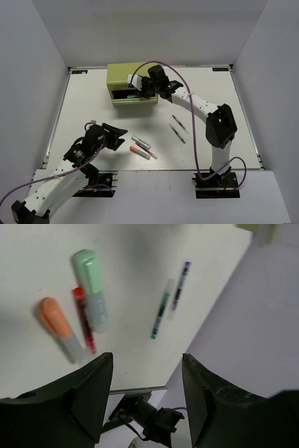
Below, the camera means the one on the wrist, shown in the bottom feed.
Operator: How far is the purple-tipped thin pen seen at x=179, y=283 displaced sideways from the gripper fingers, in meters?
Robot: Right 0.059 m.
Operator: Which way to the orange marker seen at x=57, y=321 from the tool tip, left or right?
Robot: Left.
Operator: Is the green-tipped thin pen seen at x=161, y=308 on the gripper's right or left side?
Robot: Right.
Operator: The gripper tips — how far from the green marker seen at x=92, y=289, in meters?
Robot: 0.128 m.
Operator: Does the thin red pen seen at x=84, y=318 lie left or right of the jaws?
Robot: Left.
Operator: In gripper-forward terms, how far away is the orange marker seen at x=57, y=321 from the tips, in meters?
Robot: 0.062 m.
